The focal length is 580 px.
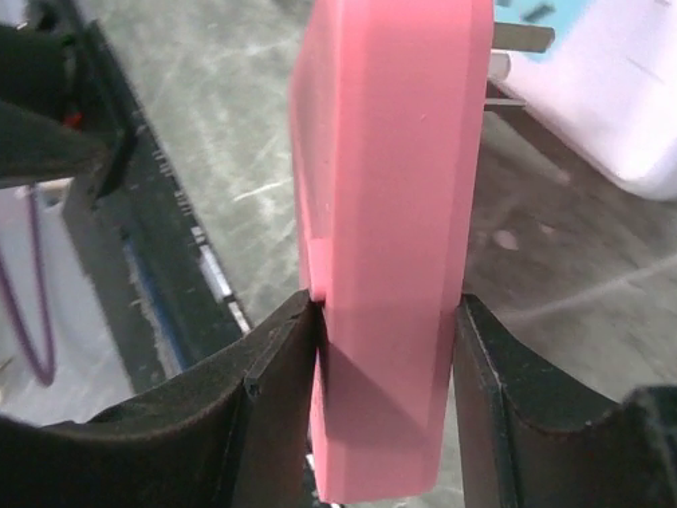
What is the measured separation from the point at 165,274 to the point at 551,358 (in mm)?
244

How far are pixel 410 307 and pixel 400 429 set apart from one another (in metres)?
0.034

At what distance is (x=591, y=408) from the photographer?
7.2 centimetres

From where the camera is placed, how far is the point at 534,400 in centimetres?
7.6

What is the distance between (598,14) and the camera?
0.137m

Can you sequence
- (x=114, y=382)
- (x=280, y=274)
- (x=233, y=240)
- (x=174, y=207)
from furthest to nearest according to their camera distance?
1. (x=114, y=382)
2. (x=174, y=207)
3. (x=233, y=240)
4. (x=280, y=274)

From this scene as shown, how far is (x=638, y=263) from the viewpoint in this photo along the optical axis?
0.160m

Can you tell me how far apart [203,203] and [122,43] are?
150 mm

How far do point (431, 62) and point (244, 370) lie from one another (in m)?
0.064

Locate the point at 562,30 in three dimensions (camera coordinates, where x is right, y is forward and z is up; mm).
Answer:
(59, 145, 59)

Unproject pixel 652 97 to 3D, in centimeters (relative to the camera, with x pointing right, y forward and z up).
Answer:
(7.4, 12.9, 3.7)

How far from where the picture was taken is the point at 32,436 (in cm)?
4.4

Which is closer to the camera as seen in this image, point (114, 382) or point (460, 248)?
point (460, 248)

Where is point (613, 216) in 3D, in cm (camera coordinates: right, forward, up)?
(8.2, 16.5, 1.1)

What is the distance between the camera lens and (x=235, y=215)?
0.307 m

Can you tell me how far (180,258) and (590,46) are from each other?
0.855 ft

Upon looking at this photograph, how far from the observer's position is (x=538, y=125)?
18.2cm

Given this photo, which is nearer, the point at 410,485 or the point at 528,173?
the point at 410,485

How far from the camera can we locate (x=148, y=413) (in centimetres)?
7.8

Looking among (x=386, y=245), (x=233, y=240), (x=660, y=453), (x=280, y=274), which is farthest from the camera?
(x=233, y=240)

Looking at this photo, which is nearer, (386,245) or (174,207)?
(386,245)

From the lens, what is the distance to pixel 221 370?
0.096m

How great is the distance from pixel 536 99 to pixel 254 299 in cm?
18.5
